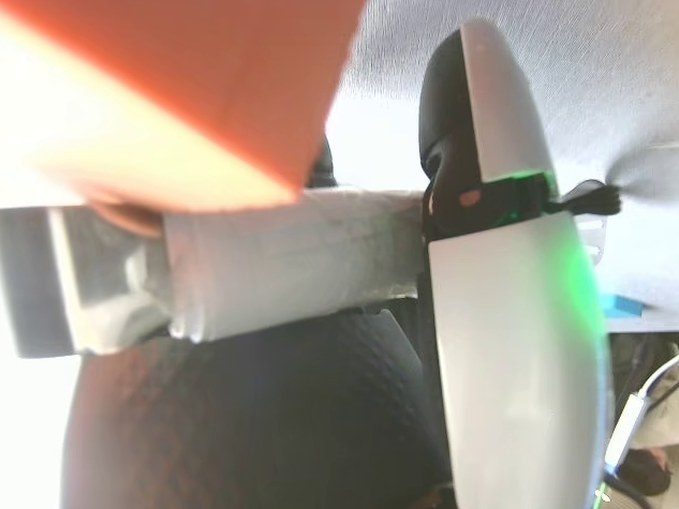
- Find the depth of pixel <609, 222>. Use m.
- Roughly 0.203 meters.
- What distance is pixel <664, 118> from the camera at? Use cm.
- Roughly 11.9 centimeters.
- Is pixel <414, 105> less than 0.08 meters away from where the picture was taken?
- No.
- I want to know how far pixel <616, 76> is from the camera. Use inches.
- Roughly 4.3 inches.
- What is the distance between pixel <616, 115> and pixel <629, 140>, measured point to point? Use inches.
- Roughly 0.7 inches.
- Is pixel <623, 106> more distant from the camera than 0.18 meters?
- No.
